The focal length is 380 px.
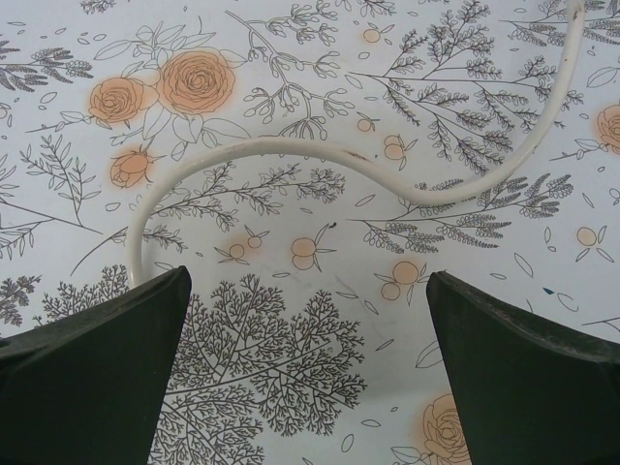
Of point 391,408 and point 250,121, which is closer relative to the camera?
point 391,408

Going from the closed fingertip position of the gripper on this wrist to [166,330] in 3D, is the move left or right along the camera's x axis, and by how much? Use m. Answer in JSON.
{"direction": "left", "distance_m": 0.047}

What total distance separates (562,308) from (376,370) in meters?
0.09

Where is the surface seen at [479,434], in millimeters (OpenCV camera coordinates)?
(46, 56, 104)

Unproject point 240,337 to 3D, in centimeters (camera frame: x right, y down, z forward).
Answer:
(-3.1, 4.6, 16.4)

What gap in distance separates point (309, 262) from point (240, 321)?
1.57 inches

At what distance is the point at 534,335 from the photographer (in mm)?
85

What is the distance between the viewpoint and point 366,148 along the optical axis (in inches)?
7.44

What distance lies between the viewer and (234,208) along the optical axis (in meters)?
0.18

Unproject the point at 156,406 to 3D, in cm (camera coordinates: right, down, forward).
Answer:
(-4.9, 5.5, 11.9)

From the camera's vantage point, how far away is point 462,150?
0.19m

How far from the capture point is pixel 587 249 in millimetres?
178

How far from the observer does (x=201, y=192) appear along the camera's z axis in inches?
7.13

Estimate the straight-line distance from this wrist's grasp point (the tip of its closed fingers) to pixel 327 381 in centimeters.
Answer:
4.7

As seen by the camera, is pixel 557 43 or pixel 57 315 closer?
pixel 57 315

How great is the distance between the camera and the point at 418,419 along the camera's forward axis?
157mm

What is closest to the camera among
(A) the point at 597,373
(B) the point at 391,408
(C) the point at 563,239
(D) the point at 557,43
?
(A) the point at 597,373

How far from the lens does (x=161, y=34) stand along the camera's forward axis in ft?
0.67

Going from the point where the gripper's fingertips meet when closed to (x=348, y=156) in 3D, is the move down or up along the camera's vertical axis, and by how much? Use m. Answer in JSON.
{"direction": "up", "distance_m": 0.056}

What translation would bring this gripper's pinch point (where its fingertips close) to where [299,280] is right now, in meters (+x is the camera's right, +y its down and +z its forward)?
(-0.004, 0.003, 0.022)

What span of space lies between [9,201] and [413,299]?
19.3 centimetres

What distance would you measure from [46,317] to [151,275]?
1.87 inches

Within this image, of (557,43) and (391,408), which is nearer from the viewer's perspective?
(391,408)

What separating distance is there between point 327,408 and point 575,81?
210 millimetres

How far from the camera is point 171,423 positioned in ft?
0.51

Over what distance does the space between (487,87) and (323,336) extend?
154 millimetres

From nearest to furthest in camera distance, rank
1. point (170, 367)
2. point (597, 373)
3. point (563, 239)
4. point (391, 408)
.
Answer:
point (597, 373) < point (170, 367) < point (391, 408) < point (563, 239)
